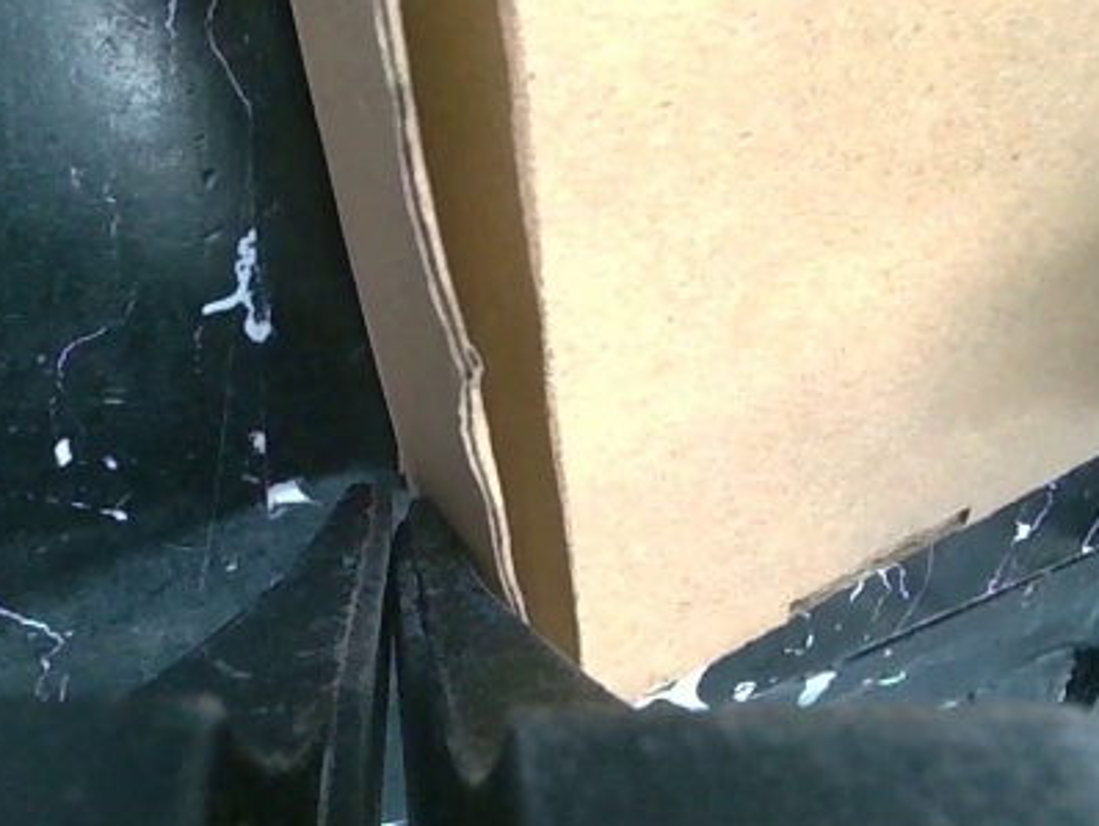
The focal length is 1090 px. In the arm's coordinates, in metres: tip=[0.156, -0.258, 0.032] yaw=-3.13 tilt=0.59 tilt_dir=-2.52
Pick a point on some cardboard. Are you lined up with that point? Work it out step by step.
Cardboard: pixel (766, 53)
Where the gripper would land: (343, 456)
Gap right in the image ≈ 0.017 m
Gap up in the image ≈ 0.070 m
Image right, in the arm's axes = (cos(yaw), sin(yaw)) = (cos(-3.13), sin(-3.13)) = (-1.000, -0.012)
Image up, in the arm's axes = (-sin(yaw), cos(yaw)) = (0.012, -1.000)
Move = gap right × image right + gap up × image up = 0.017 × (-1.000, -0.012) + 0.070 × (0.012, -1.000) = (-0.016, -0.070) m
Target = tip + move = (0.156, -0.258) + (-0.016, -0.070) = (0.140, -0.328) m
Length of the move = √((-0.016)² + (-0.070)²) = 0.072 m
Lined up (within 0.02 m)? 0.072 ≥ 0.02, so no
